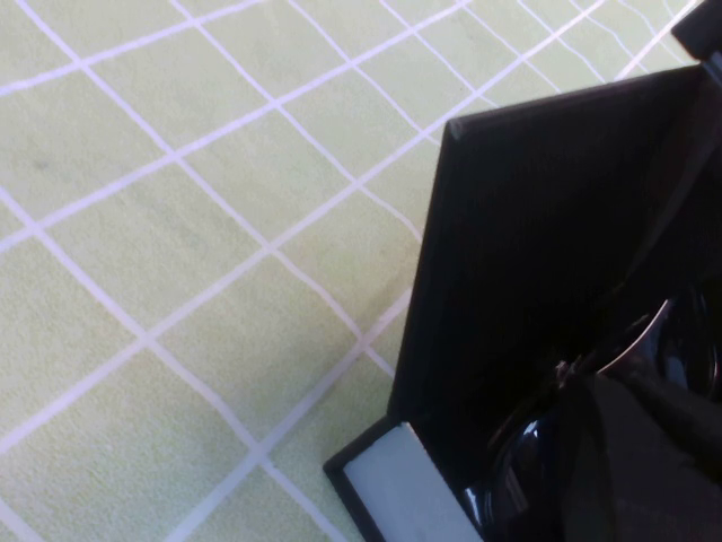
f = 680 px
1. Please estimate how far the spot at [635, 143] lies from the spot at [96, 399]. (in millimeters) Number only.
125
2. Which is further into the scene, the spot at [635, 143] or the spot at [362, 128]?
spot at [362, 128]
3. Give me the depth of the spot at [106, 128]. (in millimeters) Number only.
194
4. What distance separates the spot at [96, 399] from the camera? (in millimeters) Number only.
153
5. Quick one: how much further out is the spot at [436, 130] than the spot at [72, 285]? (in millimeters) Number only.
98
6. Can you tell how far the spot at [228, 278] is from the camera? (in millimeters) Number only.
186
